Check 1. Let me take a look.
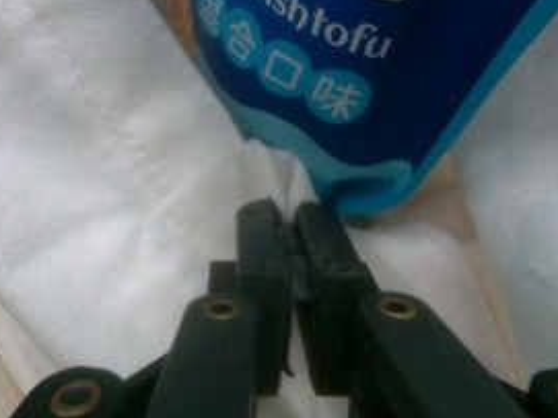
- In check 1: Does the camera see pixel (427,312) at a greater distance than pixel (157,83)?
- No.
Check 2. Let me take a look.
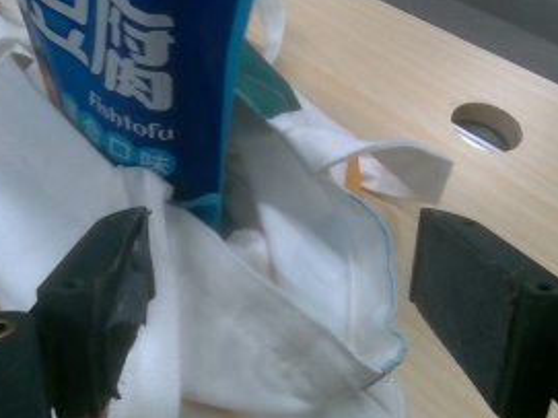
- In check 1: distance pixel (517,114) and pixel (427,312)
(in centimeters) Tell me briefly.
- Looks like 11.1 cm.
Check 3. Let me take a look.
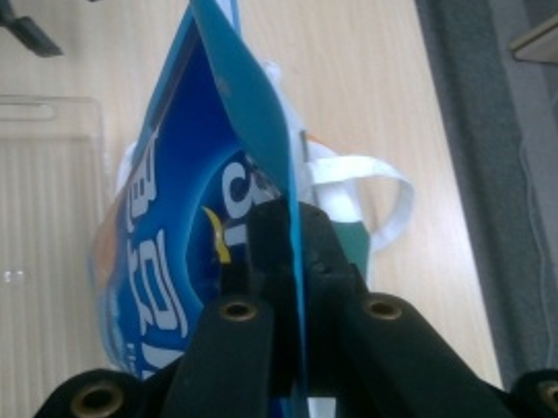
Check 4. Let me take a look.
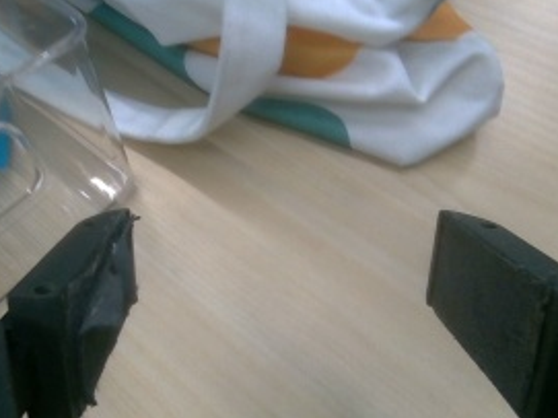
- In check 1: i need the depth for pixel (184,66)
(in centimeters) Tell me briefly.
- About 12.7 cm from the camera.
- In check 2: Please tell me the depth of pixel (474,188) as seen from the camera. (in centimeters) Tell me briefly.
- Roughly 29.9 cm.
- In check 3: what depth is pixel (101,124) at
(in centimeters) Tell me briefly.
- 42.0 cm or so.
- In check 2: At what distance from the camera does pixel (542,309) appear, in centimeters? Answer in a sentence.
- It's 7.0 cm away.
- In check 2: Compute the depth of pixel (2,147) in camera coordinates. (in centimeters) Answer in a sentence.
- I'd estimate 17.8 cm.
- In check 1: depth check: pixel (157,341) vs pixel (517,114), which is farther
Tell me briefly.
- pixel (517,114)
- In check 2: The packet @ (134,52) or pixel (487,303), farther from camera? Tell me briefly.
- The packet @ (134,52), I'd say.
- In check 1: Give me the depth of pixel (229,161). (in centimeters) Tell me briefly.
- Close to 12.8 cm.
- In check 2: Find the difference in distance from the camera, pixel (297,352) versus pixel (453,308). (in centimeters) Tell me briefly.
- 7.8 cm.
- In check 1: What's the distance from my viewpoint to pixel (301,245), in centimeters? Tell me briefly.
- Somewhere near 9.4 cm.
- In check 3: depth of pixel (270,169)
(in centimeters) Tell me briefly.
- Looks like 9.6 cm.
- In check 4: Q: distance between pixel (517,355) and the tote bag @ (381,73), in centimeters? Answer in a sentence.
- I get 13.8 cm.
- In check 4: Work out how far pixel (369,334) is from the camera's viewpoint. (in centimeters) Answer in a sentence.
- That's 16.3 cm.
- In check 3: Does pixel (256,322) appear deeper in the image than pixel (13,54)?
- No.
